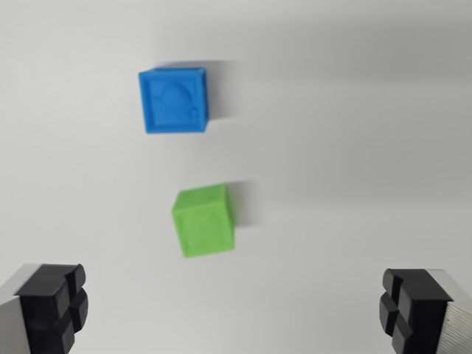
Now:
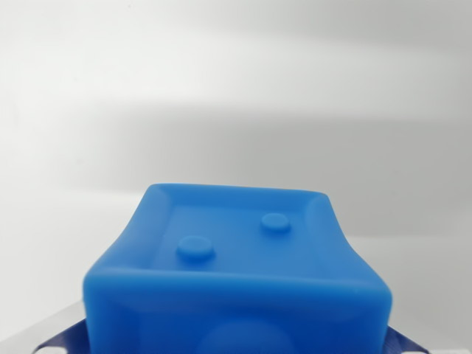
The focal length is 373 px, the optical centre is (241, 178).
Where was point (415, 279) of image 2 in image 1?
[276, 131]
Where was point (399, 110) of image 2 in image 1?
[250, 43]
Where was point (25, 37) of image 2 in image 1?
[69, 24]
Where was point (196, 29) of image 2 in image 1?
[148, 12]
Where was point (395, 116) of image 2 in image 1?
[249, 46]
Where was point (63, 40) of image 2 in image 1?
[87, 24]
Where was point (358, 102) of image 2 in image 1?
[230, 41]
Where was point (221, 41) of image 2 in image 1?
[161, 17]
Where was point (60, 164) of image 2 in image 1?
[91, 86]
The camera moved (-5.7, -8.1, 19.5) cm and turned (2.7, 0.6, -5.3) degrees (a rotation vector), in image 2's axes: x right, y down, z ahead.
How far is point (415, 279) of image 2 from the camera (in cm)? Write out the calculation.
In image 1: (276, 131)
Lens distortion: small
With the camera's turn undone = (276, 131) rotated by (-2.7, -0.6, 5.3) degrees = (275, 152)
Parallax in x = 275 - 415 = -140 px
Pixels from centre = 275 - 241 = 34 px
Depth = (focal length * move right - pixels from centre * move ahead) / parallax = (373 * (-5.7) - 34 * 19.5) / (-140) = (-2126.1 - 663) / (-140) = -2789.1 / (-140) = 19.9 cm
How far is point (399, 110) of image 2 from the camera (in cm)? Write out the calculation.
In image 1: (250, 43)
Lens distortion: small
With the camera's turn undone = (250, 43) rotated by (-2.7, -0.6, 5.3) degrees = (257, 64)
Parallax in x = 257 - 399 = -142 px
Pixels from centre = 257 - 241 = 16 px
Depth = (focal length * move right - pixels from centre * move ahead) / parallax = (373 * (-5.7) - 16 * 19.5) / (-142) = (-2126.1 - 312) / (-142) = -2438.1 / (-142) = 17.2 cm
